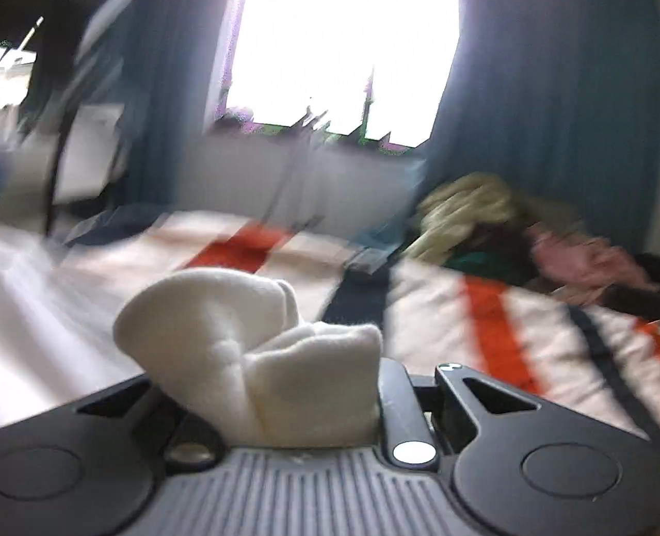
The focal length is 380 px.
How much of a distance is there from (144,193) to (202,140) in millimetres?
394

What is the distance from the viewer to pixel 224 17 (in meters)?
1.573

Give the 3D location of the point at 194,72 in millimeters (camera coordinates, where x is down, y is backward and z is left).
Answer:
(-956, -1629, 651)

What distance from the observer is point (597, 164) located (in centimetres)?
153.5

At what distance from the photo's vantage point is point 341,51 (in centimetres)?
174.5

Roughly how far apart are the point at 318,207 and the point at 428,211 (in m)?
0.522

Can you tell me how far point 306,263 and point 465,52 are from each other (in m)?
1.430

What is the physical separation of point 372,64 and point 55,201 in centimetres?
156.5

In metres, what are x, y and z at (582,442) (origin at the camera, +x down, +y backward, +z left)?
(0.032, -0.054, -0.047)

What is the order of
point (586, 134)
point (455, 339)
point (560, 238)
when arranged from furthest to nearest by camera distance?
1. point (586, 134)
2. point (560, 238)
3. point (455, 339)

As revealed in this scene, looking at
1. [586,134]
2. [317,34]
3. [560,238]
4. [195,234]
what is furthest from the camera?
[317,34]

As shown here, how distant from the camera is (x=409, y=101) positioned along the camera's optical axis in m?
1.750

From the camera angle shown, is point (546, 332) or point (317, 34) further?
point (317, 34)

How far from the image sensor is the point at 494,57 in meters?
1.462

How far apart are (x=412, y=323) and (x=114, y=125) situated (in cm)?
134.2

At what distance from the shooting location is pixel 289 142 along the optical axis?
68.84 inches

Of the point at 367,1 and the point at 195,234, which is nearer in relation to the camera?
the point at 195,234

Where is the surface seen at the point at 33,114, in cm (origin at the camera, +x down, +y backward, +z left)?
(-70.3, -128.2, 136.1)

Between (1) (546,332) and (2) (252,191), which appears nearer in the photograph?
(1) (546,332)

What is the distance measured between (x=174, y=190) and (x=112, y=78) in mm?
726

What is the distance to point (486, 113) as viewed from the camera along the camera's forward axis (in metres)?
1.530

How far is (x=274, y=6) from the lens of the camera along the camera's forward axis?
170.0 centimetres

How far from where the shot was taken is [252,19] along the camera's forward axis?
172.3 cm
